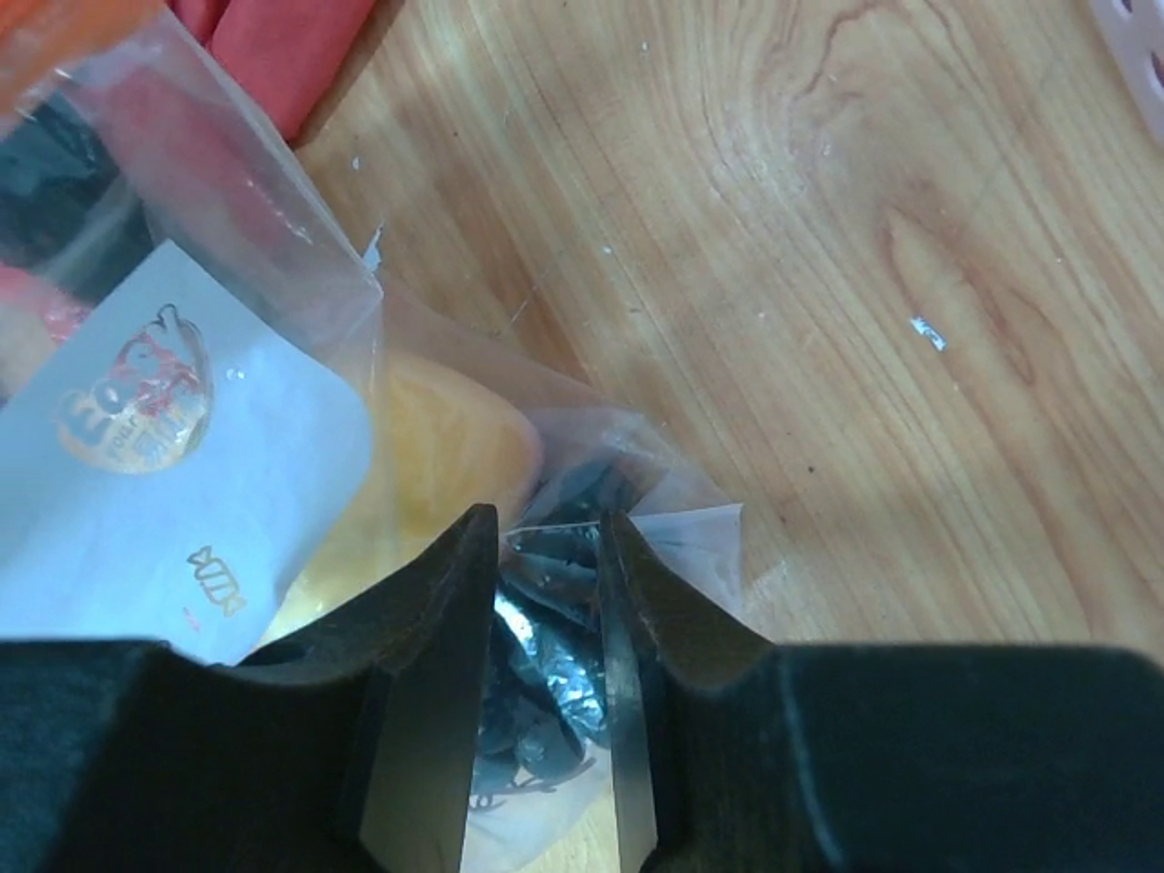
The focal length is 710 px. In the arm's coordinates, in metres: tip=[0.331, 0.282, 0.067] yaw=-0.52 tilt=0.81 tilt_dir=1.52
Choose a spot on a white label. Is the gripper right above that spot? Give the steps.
White label: pixel (184, 455)
Spot straight below the gripper: (619, 482)
Error right in the image ~ -0.041 m
Error up in the image ~ 0.021 m
Image right, in the arm's axes = (cos(yaw), sin(yaw)) = (cos(-0.52), sin(-0.52)) = (0.868, -0.497)
Image up, in the arm's axes = (-sin(yaw), cos(yaw)) = (0.497, 0.868)
Move = error right * image right + error up * image up = -0.041 * (0.868, -0.497) + 0.021 * (0.497, 0.868) = (-0.025, 0.039) m
Target = tip + move = (0.331, 0.282) + (-0.025, 0.039) = (0.306, 0.321) m
Distance to move = sqrt((-0.025)**2 + 0.039**2) = 0.046 m
Lined up (within 0.02 m)? 0.046 >= 0.02, so no
